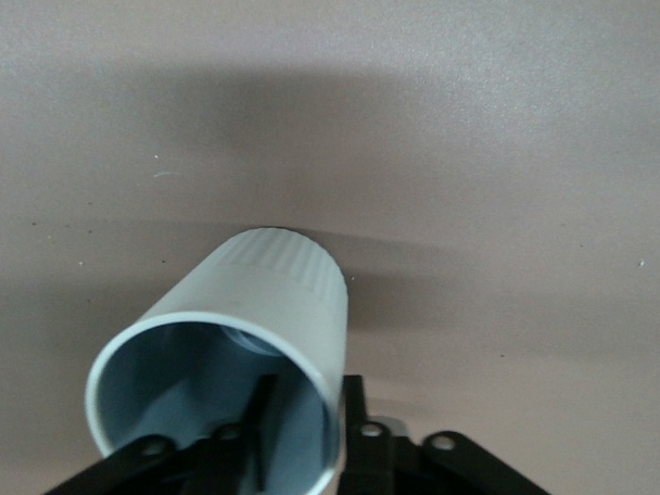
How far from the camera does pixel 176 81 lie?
18.6 centimetres

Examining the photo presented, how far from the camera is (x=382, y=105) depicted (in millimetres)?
182

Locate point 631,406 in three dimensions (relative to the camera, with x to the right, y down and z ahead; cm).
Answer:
(16.2, 8.6, 22.2)

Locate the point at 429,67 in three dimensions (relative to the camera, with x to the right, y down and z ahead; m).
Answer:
(0.042, -0.076, 0.175)

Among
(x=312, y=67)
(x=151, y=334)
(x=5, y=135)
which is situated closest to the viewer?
(x=151, y=334)

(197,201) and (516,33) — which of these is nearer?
(516,33)

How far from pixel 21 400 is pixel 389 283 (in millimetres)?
234

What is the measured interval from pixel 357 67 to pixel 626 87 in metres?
0.11

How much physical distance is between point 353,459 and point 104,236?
0.17m

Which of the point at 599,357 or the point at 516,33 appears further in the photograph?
the point at 599,357

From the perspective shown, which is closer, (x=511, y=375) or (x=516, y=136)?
(x=516, y=136)

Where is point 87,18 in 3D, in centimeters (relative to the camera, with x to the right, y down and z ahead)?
(-10.5, -9.9, 18.1)

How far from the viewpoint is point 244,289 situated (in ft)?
0.45

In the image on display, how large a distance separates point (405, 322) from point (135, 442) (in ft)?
0.46

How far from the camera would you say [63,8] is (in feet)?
0.59

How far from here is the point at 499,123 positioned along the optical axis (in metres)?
0.18

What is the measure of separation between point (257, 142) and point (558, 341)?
18.0 cm

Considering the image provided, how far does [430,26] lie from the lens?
17.0 centimetres

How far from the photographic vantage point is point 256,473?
0.12 meters

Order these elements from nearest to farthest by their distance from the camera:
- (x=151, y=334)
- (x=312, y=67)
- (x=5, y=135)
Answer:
(x=151, y=334)
(x=312, y=67)
(x=5, y=135)

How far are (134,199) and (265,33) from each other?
0.10m

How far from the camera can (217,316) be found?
120 millimetres

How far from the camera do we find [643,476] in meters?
0.24
